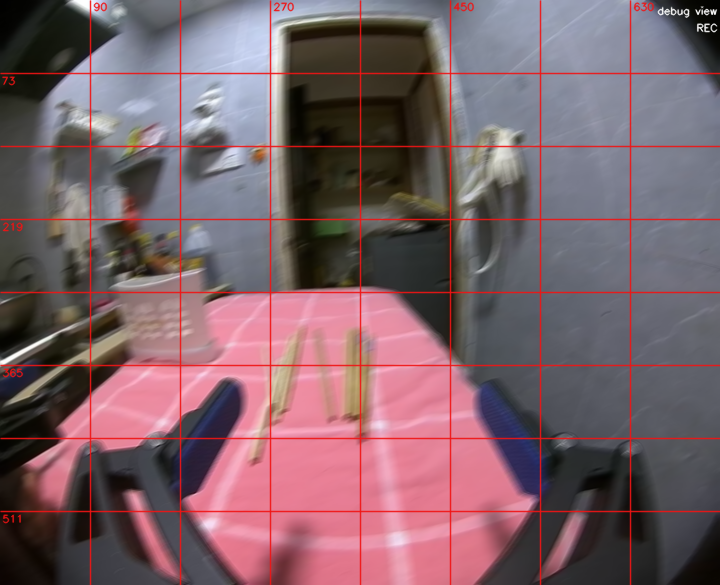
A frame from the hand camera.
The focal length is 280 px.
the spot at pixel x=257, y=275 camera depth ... 41 inches
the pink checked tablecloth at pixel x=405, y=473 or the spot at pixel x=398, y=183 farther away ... the spot at pixel x=398, y=183
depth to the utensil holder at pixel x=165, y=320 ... 13 inches
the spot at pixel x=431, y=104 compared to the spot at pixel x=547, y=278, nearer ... the spot at pixel x=547, y=278
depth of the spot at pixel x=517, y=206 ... 32 inches
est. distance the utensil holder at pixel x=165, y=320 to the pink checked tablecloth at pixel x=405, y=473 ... 14 inches
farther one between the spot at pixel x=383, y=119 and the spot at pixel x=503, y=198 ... the spot at pixel x=383, y=119
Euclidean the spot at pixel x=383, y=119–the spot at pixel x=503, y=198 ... 67 inches
